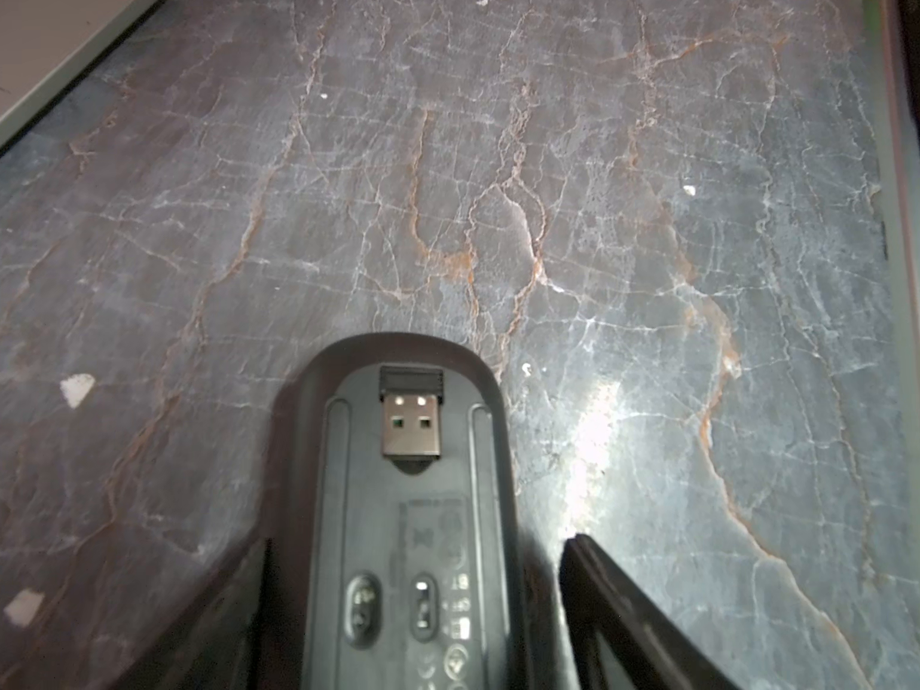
The wireless mouse receiver seen at (410,420): nearer than 13 mm to the end effector's fingertips? True or false?
Answer: false
What would it take, sideways and vertically, for the arm to point at the upturned black mouse seen at (409,532)? (in mm)
Answer: left 2 mm, up 17 mm
How far does the upturned black mouse seen at (409,532) lie from the point of view of this shot? (in mm)
Answer: 81 mm
